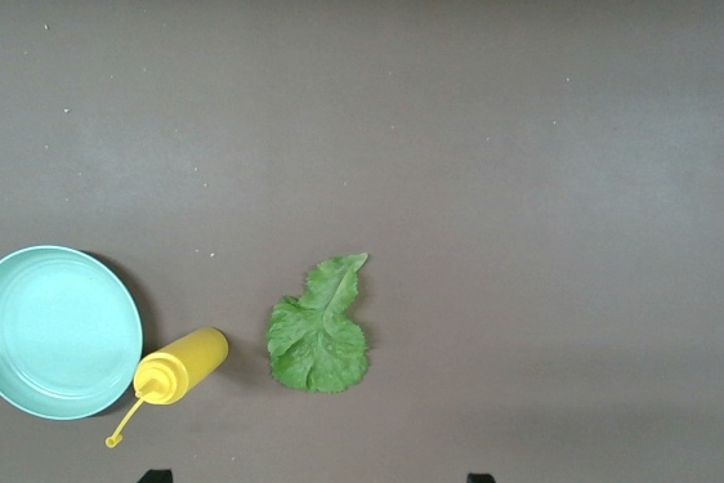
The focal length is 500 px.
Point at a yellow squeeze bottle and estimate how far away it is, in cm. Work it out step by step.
Position in the image: (169, 372)
Endpoints: (143, 360), (174, 402)
Apparent size = sqrt((174 - 143)**2 + (402 - 360)**2) = 52 px
Actual size ~ 4.6 cm
Depth = focal length * actual size / apparent size = 500 * 4.6 / 52 = 44.2 cm
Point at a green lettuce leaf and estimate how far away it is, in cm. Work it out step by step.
Position in the image: (318, 347)
Endpoints: (317, 265), (317, 390)
Apparent size = 390 - 265 = 125 px
Actual size ~ 14.2 cm
Depth = focal length * actual size / apparent size = 500 * 14.2 / 125 = 56.8 cm
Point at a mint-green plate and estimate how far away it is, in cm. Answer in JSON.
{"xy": [54, 327], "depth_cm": 57.3}
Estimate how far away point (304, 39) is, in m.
0.53
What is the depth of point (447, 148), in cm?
53.6
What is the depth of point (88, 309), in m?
0.57
